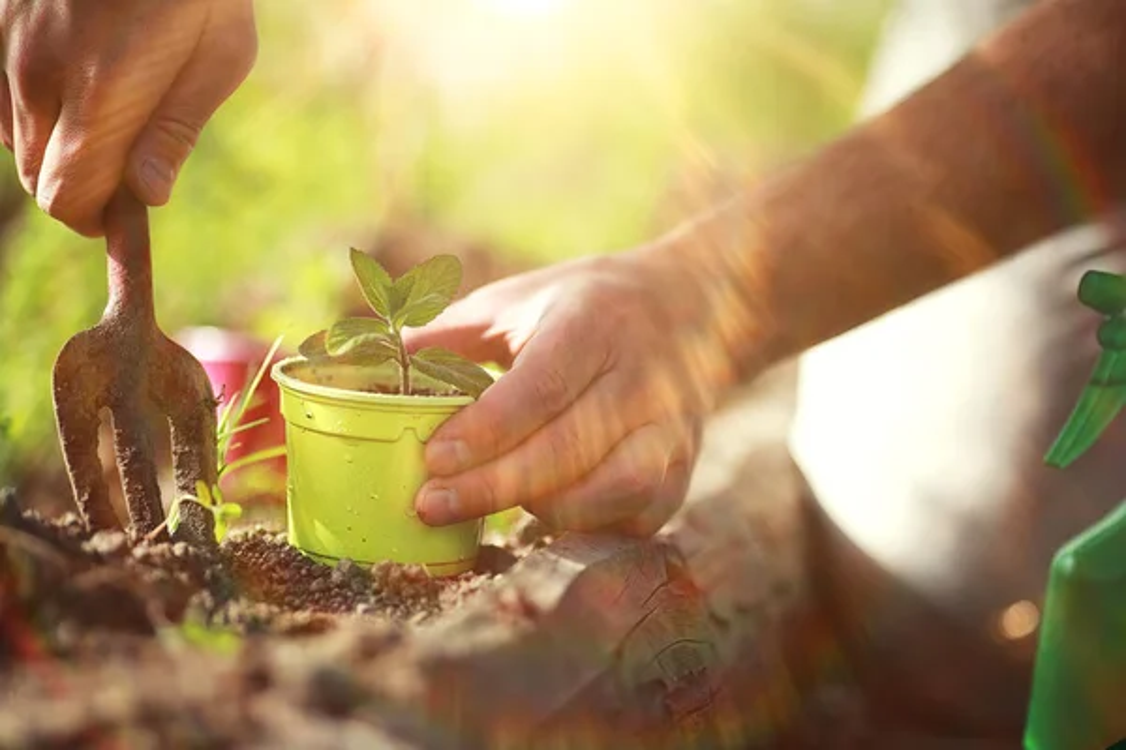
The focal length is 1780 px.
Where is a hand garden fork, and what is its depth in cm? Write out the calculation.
Location: (134, 394)
Edges: (119, 192), (145, 533)
Size in pixels = sqrt((145 - 119)^2 + (533 - 192)^2) = 342 px
Real size: about 14.0 cm
Depth = focal length * real size / size in pixels = 1780 * 14.0 / 342 = 72.9 cm
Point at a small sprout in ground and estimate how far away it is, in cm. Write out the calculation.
Location: (224, 447)
Edges: (173, 533), (280, 336)
Size in pixels = sqrt((280 - 173)^2 + (533 - 336)^2) = 224 px
Real size: about 10.7 cm
Depth = focal length * real size / size in pixels = 1780 * 10.7 / 224 = 85.0 cm
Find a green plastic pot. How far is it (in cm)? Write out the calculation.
Location: (365, 465)
Edges: (304, 359), (432, 574)
Size in pixels = sqrt((432 - 304)^2 + (574 - 359)^2) = 250 px
Real size: about 10.5 cm
Depth = focal length * real size / size in pixels = 1780 * 10.5 / 250 = 74.8 cm
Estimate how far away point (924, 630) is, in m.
1.013
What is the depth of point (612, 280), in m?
0.803
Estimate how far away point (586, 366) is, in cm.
76.2
